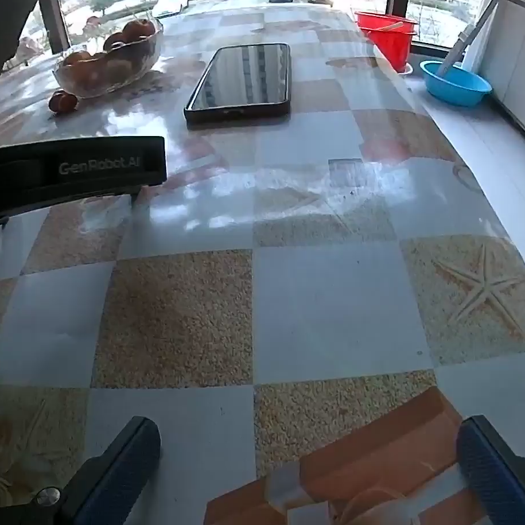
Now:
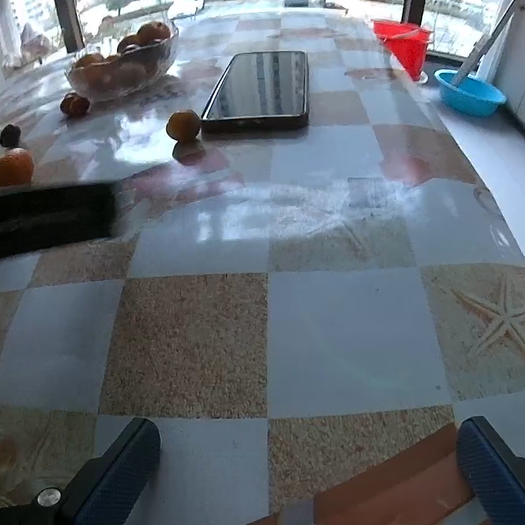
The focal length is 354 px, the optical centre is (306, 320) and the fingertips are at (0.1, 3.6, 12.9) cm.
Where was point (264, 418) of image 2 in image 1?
[250, 384]
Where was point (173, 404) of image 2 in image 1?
[162, 375]
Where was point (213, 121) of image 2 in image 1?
[198, 111]
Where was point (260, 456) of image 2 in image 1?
[247, 421]
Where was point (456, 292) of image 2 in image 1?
[436, 263]
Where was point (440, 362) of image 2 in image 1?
[421, 330]
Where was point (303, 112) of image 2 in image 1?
[285, 100]
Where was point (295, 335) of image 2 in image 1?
[278, 305]
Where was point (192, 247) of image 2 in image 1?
[179, 228]
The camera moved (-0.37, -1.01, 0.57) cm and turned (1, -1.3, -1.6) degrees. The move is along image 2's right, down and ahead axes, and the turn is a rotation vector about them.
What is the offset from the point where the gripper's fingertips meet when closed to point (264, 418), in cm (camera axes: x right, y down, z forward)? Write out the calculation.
In image 1: (250, 384)
Lens distortion: small
With the camera's turn undone = (250, 384) rotated by (-1, 1.3, 1.6) degrees = (256, 389)
Shift in y = 389 - 418 = -29 px
Pixels from centre = 389 - 320 = 69 px
Depth = (focal length * move down - pixels from centre * move ahead) / shift = (354 * (-1.01) - 69 * 0.57) / (-29) = (-357.54 - 39.33) / (-29) = -396.87 / (-29) = 13.7 cm
Right of the camera = (x - centre x) * depth / focal length = (264 - 306) * 13.7 / 354 = -1.6 cm
Down from the camera = (y - centre y) * depth / focal length = (418 - 320) * 13.7 / 354 = 3.8 cm
Offset = (right, down, depth) - fingertips = (-1.6, 3.8, 13.7) - (0.1, 3.6, 12.9) = (-1.7, 0.2, 0.8) cm
Between the fingers? maybe
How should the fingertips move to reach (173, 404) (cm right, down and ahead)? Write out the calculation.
In image 1: (162, 375)
Lens distortion: too large to triangulate
Depth by eye ≈ 12.9 cm
Right of the camera ≈ -5.2 cm
Down from the camera ≈ 3.3 cm
Offset = (right, down, depth) - fingertips = (-5.2, 3.3, 12.9) - (0.1, 3.6, 12.9) = (-5.3, -0.3, 0.0) cm
Between the fingers? no
